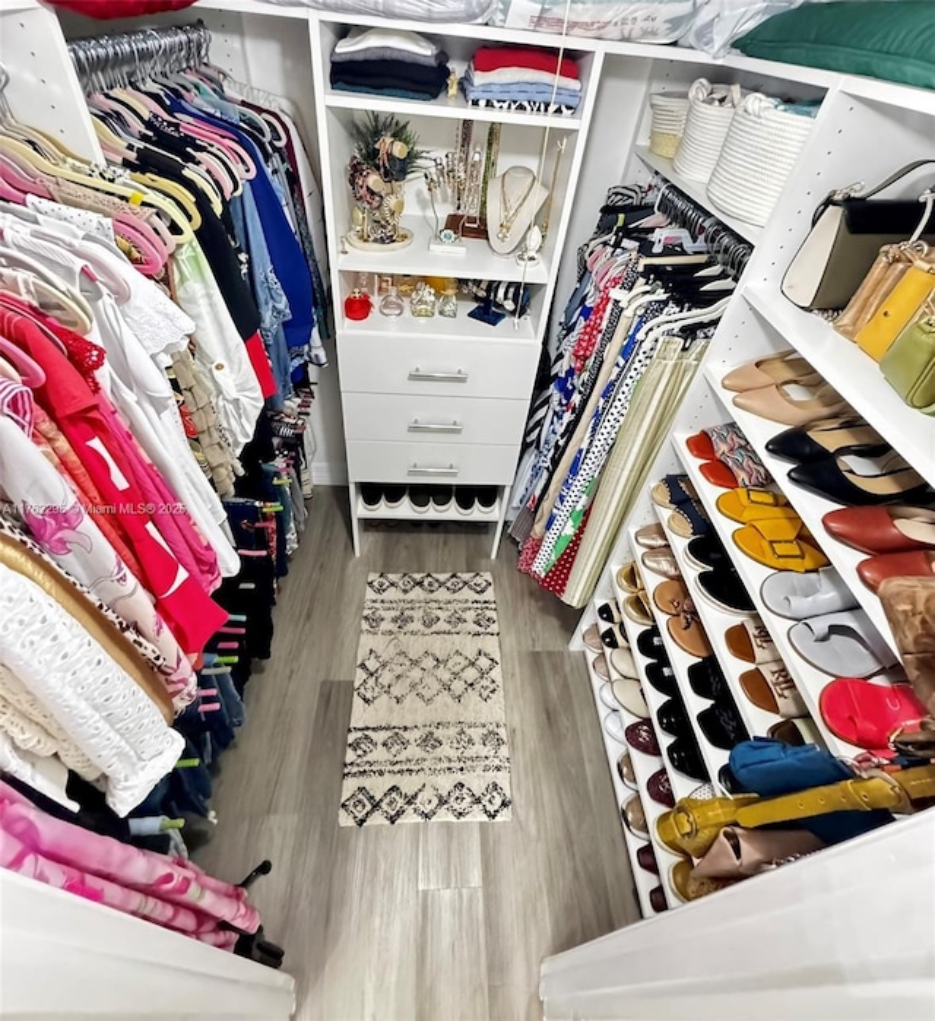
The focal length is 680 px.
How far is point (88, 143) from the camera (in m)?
1.168
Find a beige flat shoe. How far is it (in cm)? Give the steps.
Location: (791, 403)
Opposite edges: (734, 402), (848, 405)
Apparent size = √((848 - 734)² + (405 - 402)²) = 114 px
Physical size ≈ 21.0 cm
Depth = focal length · physical size / apparent size = 680 · 21.0 / 114 = 125.3 cm
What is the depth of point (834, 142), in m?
1.081
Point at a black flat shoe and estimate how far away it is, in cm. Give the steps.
Location: (827, 441)
Opposite edges: (766, 446), (881, 437)
Apparent size = √((881 - 766)² + (446 - 437)²) = 115 px
Physical size ≈ 19.9 cm
Depth = focal length · physical size / apparent size = 680 · 19.9 / 115 = 117.7 cm
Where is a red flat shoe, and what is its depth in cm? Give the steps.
Location: (868, 712)
Opposite edges: (818, 707), (925, 714)
Apparent size = √((925 - 818)² + (714 - 707)²) = 107 px
Physical size ≈ 15.3 cm
Depth = focal length · physical size / apparent size = 680 · 15.3 / 107 = 97.2 cm
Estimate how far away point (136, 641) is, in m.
0.977
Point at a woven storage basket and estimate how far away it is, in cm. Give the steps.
Location: (757, 158)
Opposite edges: (732, 215), (780, 102)
Apparent size = √((780 - 732)² + (215 - 102)²) = 123 px
Physical size ≈ 21.9 cm
Depth = focal length · physical size / apparent size = 680 · 21.9 / 123 = 121.1 cm
